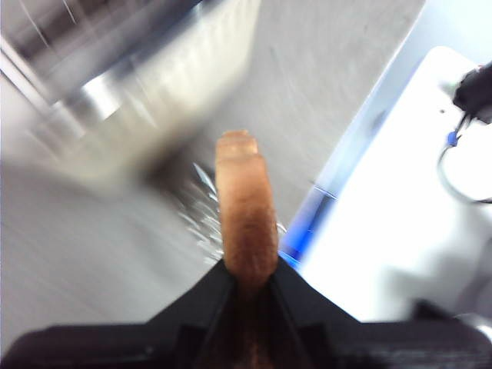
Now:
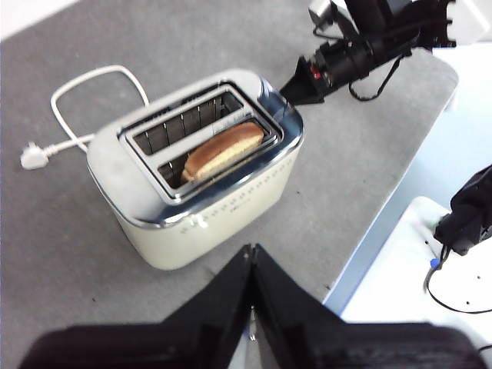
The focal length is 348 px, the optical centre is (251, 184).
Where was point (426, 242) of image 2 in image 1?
[441, 111]
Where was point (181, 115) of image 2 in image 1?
out of view
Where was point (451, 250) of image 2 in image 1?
[475, 119]
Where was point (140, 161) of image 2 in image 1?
out of view
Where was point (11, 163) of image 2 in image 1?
out of view
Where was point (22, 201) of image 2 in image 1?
out of view
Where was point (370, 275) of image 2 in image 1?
[367, 160]
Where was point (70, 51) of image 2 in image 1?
out of view
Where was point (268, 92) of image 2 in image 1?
out of view
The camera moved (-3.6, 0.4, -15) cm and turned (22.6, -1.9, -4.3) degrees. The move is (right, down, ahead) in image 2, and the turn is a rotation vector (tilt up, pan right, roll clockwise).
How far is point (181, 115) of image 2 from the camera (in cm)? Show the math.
Match in image 1: out of view, so can't triangulate
Estimated depth ≈ 43.5 cm
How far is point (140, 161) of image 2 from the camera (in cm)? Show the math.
Match in image 1: out of view, so can't triangulate
Estimated depth ≈ 38.1 cm
